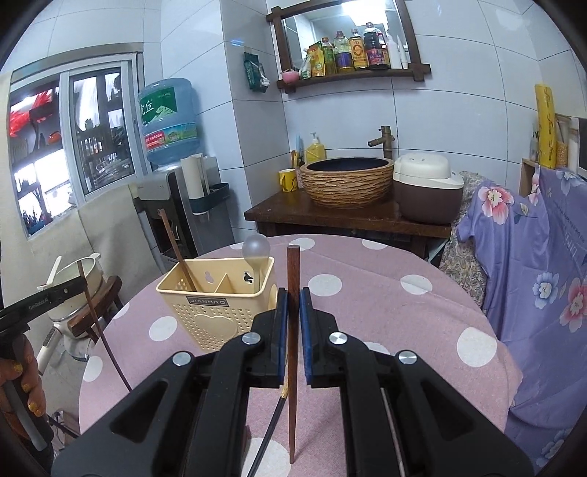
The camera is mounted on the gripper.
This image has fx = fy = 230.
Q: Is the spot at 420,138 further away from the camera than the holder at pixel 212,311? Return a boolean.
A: true
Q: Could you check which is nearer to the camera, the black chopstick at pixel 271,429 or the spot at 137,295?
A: the black chopstick at pixel 271,429
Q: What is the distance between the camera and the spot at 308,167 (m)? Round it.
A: 0.93 m
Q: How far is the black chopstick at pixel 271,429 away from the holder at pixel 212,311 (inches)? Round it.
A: 7 in
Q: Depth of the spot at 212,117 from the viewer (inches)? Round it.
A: 34 in
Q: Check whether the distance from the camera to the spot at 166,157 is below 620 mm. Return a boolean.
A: false
